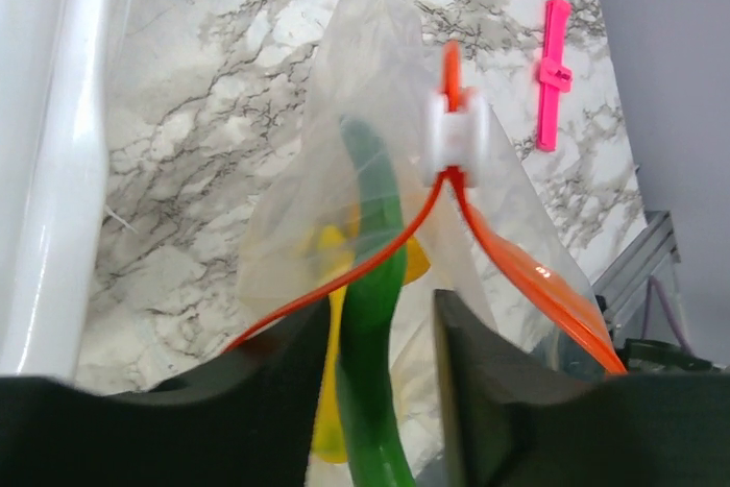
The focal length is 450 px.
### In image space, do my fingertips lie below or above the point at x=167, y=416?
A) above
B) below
A

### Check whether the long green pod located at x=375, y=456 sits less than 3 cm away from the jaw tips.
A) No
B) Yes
A

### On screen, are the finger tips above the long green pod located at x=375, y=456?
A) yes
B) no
A

